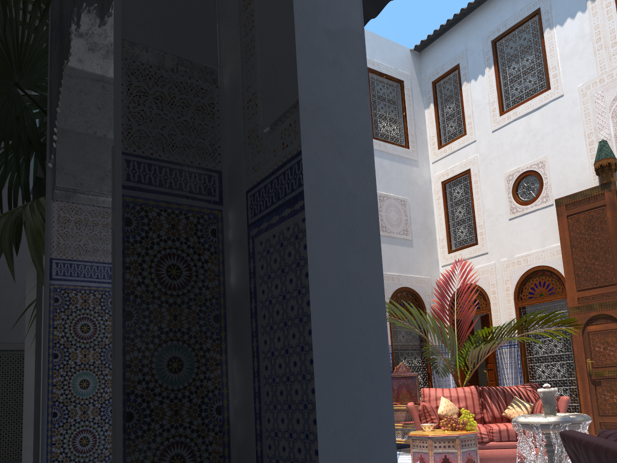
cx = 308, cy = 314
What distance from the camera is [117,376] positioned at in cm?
116

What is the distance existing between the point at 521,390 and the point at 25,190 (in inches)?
177

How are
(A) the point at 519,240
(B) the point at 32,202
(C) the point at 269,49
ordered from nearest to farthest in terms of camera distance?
(C) the point at 269,49 < (B) the point at 32,202 < (A) the point at 519,240

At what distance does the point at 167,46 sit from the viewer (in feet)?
4.57

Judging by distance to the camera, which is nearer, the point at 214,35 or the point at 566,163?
the point at 214,35

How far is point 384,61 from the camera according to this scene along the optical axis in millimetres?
6903

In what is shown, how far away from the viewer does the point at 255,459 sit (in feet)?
4.07

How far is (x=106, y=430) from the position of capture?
2.18m

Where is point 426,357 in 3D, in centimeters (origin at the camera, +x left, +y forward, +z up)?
(-145, 644, -52)

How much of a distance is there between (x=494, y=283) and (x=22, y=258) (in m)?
5.83

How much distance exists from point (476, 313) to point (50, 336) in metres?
5.23

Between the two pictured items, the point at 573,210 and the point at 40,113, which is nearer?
the point at 40,113

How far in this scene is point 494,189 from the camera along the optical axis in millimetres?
6217

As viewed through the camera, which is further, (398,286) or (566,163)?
(398,286)

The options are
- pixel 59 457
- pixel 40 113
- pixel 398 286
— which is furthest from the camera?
pixel 398 286

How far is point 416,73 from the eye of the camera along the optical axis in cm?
722

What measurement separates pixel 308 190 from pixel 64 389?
5.59 ft

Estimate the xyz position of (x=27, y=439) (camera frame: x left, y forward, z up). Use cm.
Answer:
(210, 395, -93)

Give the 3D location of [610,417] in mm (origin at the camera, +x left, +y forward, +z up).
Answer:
(-2826, 4946, -961)

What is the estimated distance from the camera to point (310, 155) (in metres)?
0.82

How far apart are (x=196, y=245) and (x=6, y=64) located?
2500 millimetres

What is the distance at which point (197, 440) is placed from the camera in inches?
50.2

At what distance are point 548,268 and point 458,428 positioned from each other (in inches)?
93.3
